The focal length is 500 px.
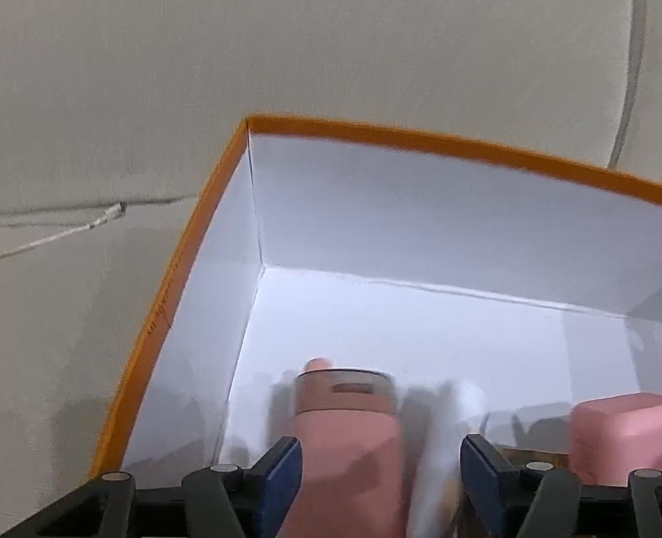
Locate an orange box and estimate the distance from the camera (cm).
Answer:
(521, 164), 22.8 cm

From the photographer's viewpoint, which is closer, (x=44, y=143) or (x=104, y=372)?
(x=104, y=372)

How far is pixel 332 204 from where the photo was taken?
0.885ft

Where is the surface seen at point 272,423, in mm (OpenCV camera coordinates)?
(-33, 82, 256)

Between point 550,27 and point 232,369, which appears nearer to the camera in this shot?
point 232,369

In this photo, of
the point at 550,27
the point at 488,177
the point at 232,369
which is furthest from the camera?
the point at 550,27

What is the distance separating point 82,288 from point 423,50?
320 millimetres

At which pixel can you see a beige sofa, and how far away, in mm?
(181, 50), 356 mm

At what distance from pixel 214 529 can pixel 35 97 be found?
16.59 inches

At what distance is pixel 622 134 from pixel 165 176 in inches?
16.96

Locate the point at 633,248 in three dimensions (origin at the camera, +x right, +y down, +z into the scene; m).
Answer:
(0.178, -0.016, 0.254)

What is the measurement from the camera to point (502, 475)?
0.323ft

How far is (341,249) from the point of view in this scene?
29.9 cm

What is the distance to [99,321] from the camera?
313 millimetres

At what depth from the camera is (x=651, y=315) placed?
0.969 ft

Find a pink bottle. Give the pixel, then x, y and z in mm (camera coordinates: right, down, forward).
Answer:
(351, 470), at (7, 82, 190)

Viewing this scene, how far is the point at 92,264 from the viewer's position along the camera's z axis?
1.159 feet

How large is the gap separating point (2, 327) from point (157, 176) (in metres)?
0.180

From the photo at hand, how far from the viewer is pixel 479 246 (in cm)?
27.8

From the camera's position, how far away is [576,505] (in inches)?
2.92
